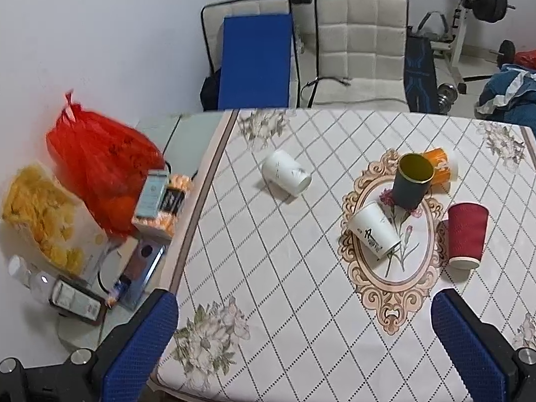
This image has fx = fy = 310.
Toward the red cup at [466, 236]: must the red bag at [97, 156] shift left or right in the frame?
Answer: right
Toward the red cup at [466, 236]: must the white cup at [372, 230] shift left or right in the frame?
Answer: right
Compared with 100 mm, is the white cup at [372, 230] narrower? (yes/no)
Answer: yes
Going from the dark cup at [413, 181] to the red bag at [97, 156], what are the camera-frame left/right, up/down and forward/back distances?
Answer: left: 628 mm; up: 59 mm; forward: 15 mm
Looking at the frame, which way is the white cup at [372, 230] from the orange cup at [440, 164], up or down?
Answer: down
